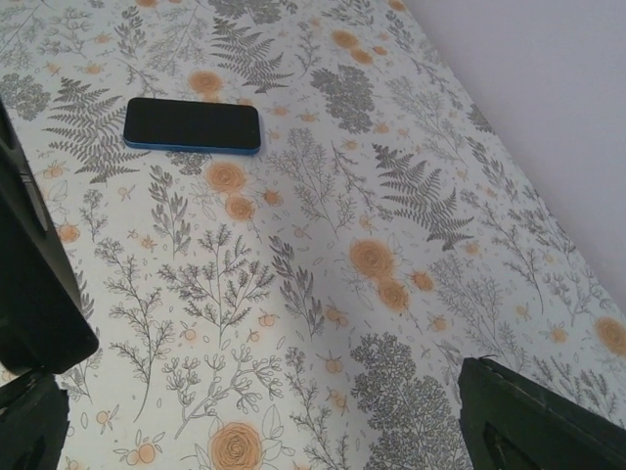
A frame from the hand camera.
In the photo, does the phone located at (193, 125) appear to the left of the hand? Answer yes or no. Yes
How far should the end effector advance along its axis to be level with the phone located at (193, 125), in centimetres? Around 39.8 cm to go.
